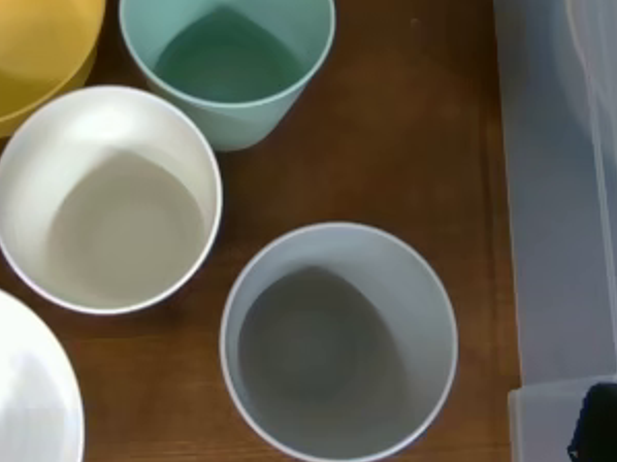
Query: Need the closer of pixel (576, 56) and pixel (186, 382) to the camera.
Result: Pixel (576, 56)
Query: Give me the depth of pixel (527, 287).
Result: 31.1 centimeters
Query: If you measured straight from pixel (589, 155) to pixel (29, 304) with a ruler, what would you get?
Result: 23.0 centimeters
